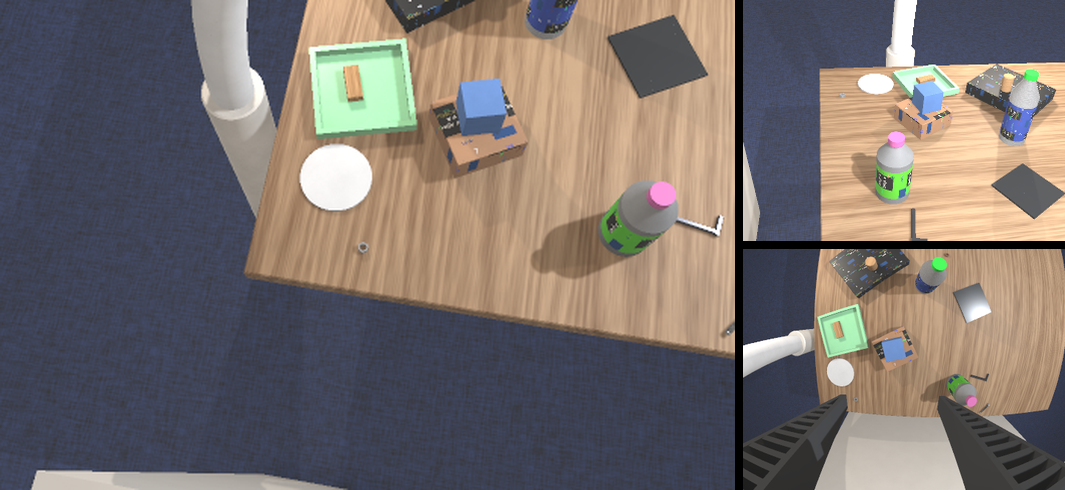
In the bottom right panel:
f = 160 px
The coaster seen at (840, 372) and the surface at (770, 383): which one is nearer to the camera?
the coaster seen at (840, 372)

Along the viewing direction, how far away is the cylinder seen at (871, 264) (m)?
approximately 0.343 m

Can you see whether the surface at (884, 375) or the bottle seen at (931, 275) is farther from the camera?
the surface at (884, 375)

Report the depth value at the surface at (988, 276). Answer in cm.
approximately 42.8 cm

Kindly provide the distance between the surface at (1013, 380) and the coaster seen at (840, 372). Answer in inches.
approximately 26.3 in

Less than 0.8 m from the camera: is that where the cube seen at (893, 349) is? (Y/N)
Y

